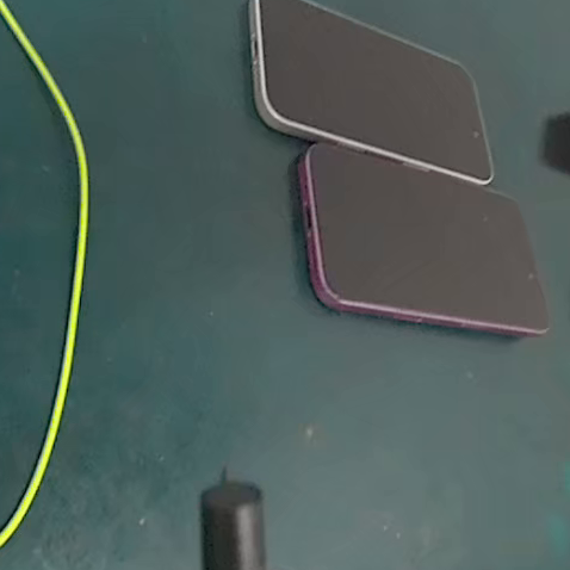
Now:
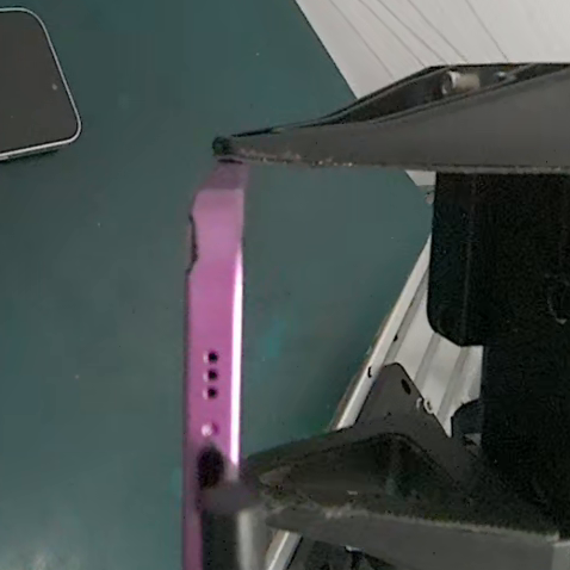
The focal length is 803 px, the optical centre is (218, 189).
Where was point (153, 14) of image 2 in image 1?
[551, 90]
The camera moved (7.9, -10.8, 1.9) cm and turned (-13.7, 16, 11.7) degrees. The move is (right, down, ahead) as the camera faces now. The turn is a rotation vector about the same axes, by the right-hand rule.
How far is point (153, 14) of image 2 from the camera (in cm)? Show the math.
Same point in image 1: (551, 90)
Lens distortion: small, but non-square pixels can throw off triangulation
Depth ≈ 49.2 cm
